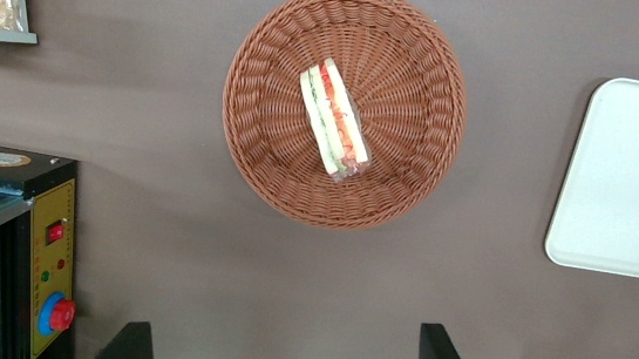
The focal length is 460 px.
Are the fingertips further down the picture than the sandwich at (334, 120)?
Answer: Yes
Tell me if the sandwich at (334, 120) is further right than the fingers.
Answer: Yes
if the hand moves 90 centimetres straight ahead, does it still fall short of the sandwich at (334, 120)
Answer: No
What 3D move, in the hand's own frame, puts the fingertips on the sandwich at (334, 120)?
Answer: 2.7 centimetres to the right; 6.5 centimetres up; 36.4 centimetres forward
